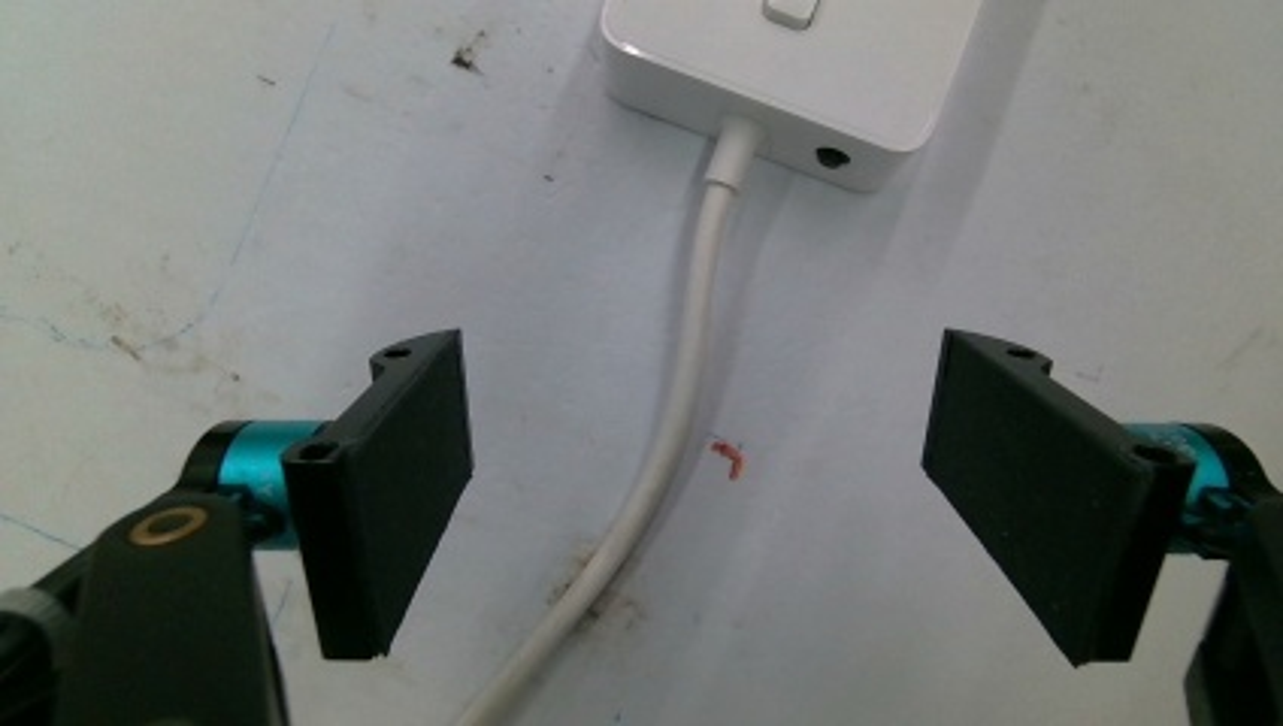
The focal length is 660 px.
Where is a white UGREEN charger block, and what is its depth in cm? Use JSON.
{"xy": [836, 68], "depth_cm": 15.8}
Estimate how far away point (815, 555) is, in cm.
17.7
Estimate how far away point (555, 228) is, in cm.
18.5
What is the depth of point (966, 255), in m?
0.183
